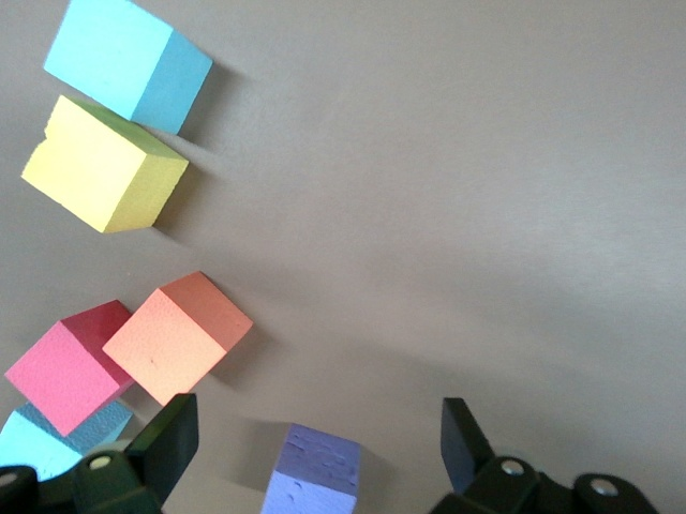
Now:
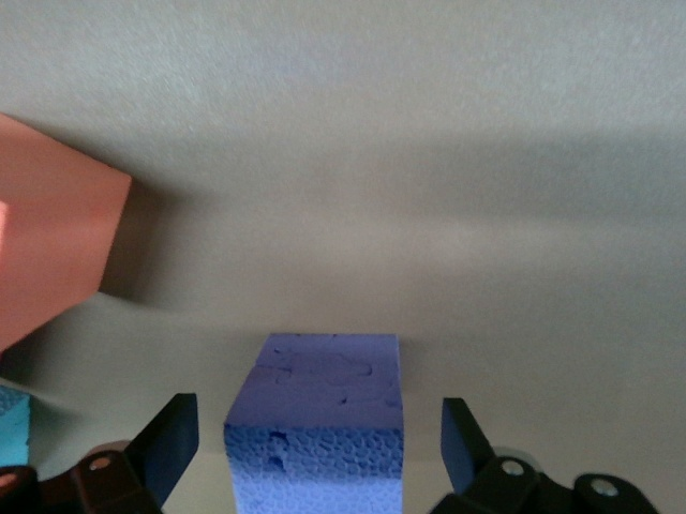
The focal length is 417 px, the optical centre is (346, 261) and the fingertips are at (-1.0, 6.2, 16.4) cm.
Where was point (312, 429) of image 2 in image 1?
[312, 484]
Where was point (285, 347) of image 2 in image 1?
[300, 434]
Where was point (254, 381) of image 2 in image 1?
[285, 451]
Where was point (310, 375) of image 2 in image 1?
[313, 455]
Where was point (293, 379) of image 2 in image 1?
[304, 455]
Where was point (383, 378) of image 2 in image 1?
[350, 468]
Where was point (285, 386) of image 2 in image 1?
[301, 458]
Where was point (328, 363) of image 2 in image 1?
[323, 451]
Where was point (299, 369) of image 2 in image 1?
[307, 450]
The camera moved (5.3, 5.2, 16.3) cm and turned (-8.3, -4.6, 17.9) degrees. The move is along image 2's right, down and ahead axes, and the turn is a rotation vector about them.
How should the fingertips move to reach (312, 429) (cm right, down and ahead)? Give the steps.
Match in image 1: (312, 484)
Lens distortion: small
Corrected for the turn = (312, 484) rotated by (8.3, 4.6, -17.9) degrees = (403, 407)
Parallax in x = 403 − 312 = 91 px
Pixels from centre = 403 − 346 = 57 px
Depth = (focal length × move right − pixels from centre × move ahead) ÷ parallax = (417 × 5.3 − 57 × 16.3) ÷ 91 = (2210.1 − 929.1) ÷ 91 = 1281 ÷ 91 = 14.1 cm
Right of the camera = (x − centre x) × depth ÷ focal length = (312 − 346) × 14.1 ÷ 417 = -1.1 cm
Down from the camera = (y − centre y) × depth ÷ focal length = (429 − 261) × 14.1 ÷ 417 = 5.7 cm
Offset = (right, down, depth) − fingertips = (-1.1, 5.7, 14.1) − (-1.0, 6.2, 16.4) = (-0.1, -0.5, -2.3) cm
Is that point where the fingertips would close? yes
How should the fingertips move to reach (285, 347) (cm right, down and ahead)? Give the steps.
Match in image 1: (300, 434)
Lens distortion: small
Corrected for the turn = (300, 434) rotated by (8.3, 4.6, -17.9) degrees = (378, 368)
Parallax in x = 378 − 285 = 93 px
Pixels from centre = 378 − 346 = 32 px
Depth = (focal length × move right − pixels from centre × move ahead) ÷ parallax = (417 × 5.3 − 32 × 16.3) ÷ 93 = (2210.1 − 521.6) ÷ 93 = 1688.5 ÷ 93 = 18.2 cm
Right of the camera = (x − centre x) × depth ÷ focal length = (285 − 346) × 18.2 ÷ 417 = -2.7 cm
Down from the camera = (y − centre y) × depth ÷ focal length = (347 − 261) × 18.2 ÷ 417 = 3.8 cm
Offset = (right, down, depth) − fingertips = (-2.7, 3.8, 18.2) − (-1.0, 6.2, 16.4) = (-1.7, -2.4, 1.8) cm
Is that point where the fingertips would close? no
